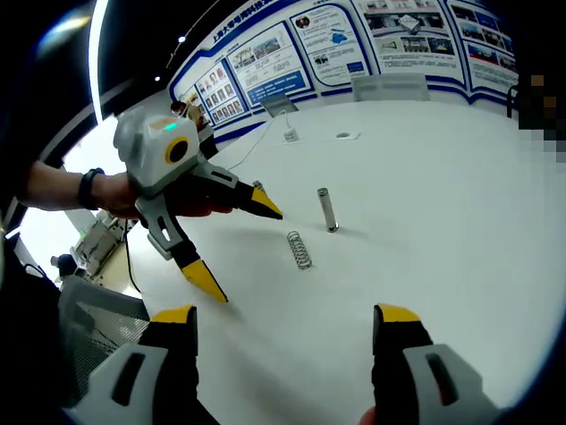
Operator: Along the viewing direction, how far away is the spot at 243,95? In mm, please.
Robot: About 2550 millimeters.
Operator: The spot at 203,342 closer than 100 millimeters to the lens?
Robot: Nope.
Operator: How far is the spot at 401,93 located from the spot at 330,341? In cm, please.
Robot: About 106.7 centimeters.
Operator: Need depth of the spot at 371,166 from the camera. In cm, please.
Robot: About 30.8 centimeters.
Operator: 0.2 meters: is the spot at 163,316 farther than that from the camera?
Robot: Nope.
